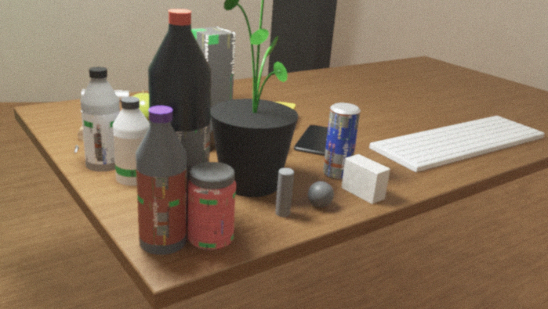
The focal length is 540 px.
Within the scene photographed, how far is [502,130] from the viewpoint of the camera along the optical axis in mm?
1257

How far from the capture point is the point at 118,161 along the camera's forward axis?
35.37 inches

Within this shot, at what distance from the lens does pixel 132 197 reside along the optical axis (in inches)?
34.36

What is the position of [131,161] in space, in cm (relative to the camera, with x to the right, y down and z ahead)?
(-23.9, 1.2, 89.2)

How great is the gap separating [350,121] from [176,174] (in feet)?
1.211

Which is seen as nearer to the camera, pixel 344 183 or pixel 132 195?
pixel 132 195

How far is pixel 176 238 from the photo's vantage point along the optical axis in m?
0.733

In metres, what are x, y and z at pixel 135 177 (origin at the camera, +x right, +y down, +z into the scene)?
(-0.236, 0.039, 0.906)

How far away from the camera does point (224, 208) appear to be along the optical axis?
724 millimetres

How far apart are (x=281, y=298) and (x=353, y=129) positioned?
2.921 ft

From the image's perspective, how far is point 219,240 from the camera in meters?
0.741

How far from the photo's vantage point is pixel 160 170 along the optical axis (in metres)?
0.681

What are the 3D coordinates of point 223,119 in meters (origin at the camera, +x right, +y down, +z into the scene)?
(-0.081, -0.057, 0.857)

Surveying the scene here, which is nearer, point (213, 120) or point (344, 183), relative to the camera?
point (213, 120)

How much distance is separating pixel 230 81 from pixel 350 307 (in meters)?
0.864

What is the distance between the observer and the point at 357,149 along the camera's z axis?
3.720 feet

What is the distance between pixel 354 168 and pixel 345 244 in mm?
1121

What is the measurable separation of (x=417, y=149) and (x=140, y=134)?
566 millimetres

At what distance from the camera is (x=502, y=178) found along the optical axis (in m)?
1.079

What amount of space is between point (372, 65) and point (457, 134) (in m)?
0.673
